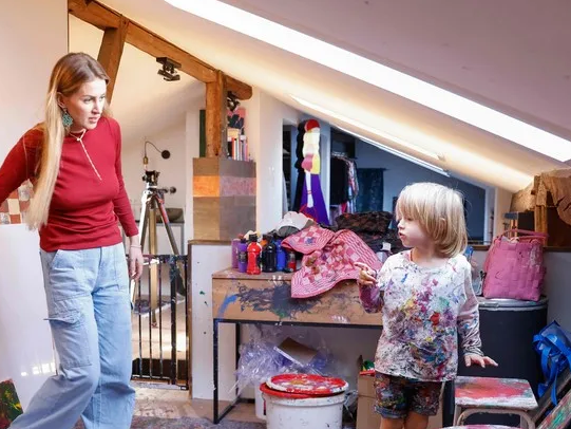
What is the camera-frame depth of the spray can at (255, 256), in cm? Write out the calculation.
Edges: (254, 233), (253, 274)
Physical size parallel to the image plane ≈ 19.6 cm
Apparent size = √((254 − 253)² + (274 − 233)²) = 41 px
Focal length ≈ 820 px
Distance from the camera = focal length × physical size / apparent size = 820 × 19.6 / 41 = 392.0 cm
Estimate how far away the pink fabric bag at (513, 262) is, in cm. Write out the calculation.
Edges: (517, 231), (517, 300)
Physical size parallel to the image plane ≈ 29.5 cm
Apparent size = 300 − 231 = 69 px
Distance from the camera = focal length × physical size / apparent size = 820 × 29.5 / 69 = 350.6 cm
